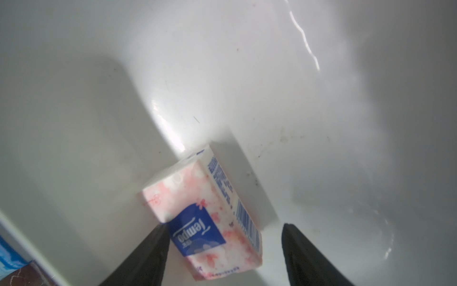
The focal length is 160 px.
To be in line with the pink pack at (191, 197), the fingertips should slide 1.9 cm to the left.
